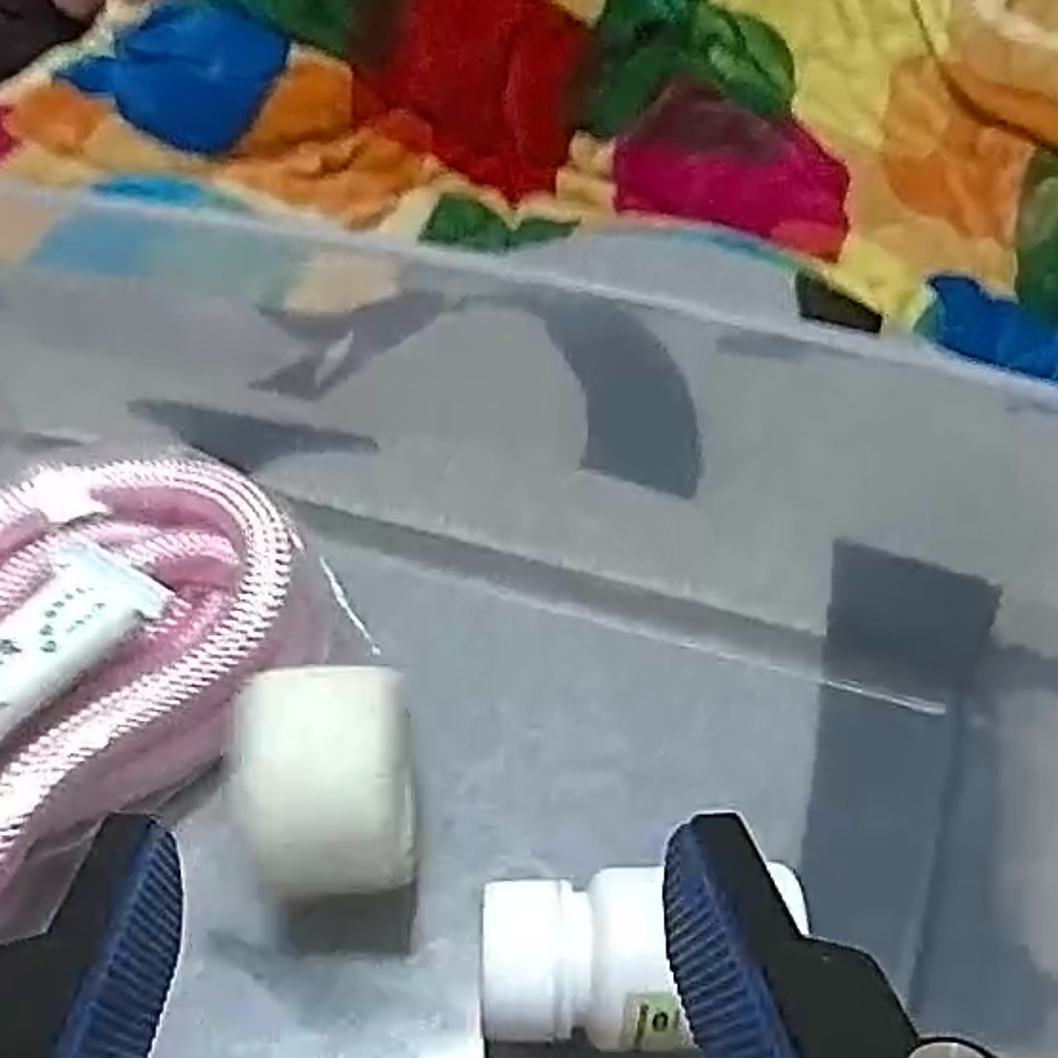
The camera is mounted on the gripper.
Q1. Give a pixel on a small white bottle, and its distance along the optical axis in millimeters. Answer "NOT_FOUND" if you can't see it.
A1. (560, 967), 163 mm

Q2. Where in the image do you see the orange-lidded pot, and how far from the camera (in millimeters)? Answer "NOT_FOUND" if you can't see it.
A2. NOT_FOUND

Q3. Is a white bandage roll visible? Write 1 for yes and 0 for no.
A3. 1

